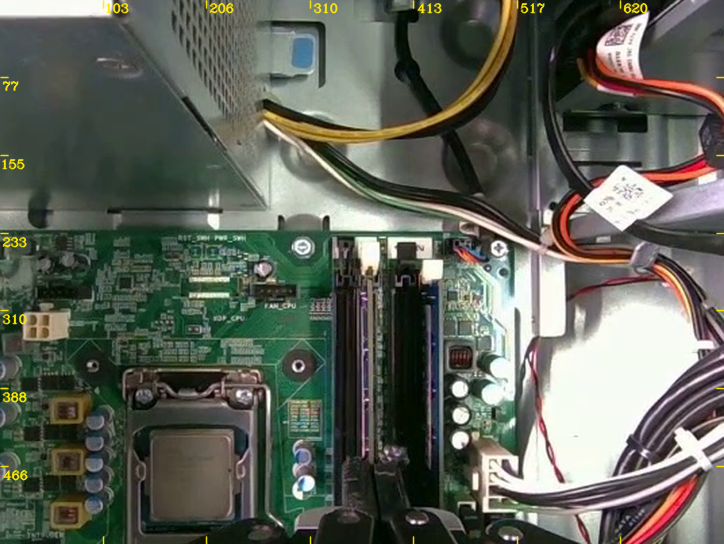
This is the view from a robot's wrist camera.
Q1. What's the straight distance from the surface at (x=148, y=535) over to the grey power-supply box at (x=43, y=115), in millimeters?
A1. Approx. 156 mm

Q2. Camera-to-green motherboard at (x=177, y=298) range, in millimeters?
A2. Approx. 194 mm

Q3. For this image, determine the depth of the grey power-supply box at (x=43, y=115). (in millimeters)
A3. Approx. 88 mm

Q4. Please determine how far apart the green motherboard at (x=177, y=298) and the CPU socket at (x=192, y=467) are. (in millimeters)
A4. Approx. 61 mm

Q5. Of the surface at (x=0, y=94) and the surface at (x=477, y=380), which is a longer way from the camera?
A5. The surface at (x=477, y=380)

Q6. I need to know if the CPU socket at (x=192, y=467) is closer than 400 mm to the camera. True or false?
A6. True

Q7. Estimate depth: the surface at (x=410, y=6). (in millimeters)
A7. Approx. 210 mm

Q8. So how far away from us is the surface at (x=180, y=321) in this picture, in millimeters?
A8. Approx. 194 mm

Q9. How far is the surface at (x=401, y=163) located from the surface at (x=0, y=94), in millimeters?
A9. Approx. 152 mm

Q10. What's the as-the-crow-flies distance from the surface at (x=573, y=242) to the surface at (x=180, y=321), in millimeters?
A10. Approx. 141 mm

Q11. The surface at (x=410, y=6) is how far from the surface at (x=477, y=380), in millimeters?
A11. Approx. 146 mm

